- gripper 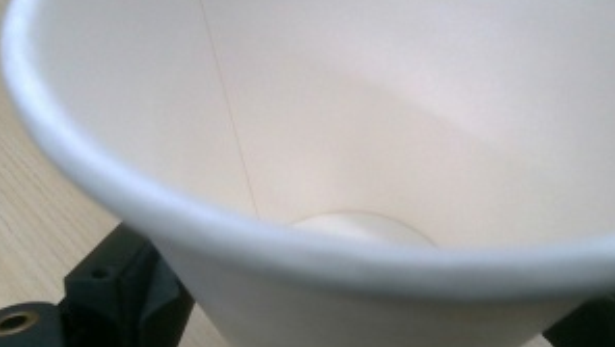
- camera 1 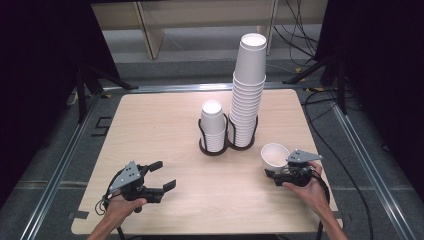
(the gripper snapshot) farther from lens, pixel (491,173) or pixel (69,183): pixel (69,183)
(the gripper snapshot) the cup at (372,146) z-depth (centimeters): 10
